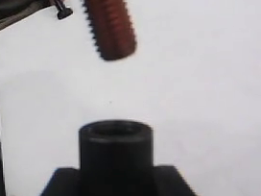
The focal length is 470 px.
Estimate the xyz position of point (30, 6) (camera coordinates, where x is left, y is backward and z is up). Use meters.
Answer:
(0.232, -1.070, 0.212)

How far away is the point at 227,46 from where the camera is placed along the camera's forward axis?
0.446 metres

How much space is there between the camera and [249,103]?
379mm

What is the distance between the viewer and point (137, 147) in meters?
0.110

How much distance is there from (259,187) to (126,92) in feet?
0.566

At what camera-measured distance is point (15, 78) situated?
1.824 feet

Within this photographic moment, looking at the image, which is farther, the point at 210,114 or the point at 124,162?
the point at 210,114

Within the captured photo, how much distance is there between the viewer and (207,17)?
0.497 metres

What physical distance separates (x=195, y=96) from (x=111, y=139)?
1.004ft

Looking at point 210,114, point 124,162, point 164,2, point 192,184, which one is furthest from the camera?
point 164,2

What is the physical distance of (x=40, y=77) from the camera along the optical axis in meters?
0.536

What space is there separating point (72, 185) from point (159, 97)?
1.065 feet

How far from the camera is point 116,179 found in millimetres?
108

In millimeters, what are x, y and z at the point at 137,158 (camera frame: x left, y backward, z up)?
(-2, -110, -14)

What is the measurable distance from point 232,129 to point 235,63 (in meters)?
0.081

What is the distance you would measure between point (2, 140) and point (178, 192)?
0.393 m

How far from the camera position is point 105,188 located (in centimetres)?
10.9

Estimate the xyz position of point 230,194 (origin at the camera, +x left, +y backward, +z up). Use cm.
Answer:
(-6.7, -32.1, -6.4)

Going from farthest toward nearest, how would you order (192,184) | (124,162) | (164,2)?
(164,2) → (192,184) → (124,162)

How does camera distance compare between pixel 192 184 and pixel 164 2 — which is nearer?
pixel 192 184

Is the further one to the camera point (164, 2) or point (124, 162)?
point (164, 2)

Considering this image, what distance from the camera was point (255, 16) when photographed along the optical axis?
0.466 metres
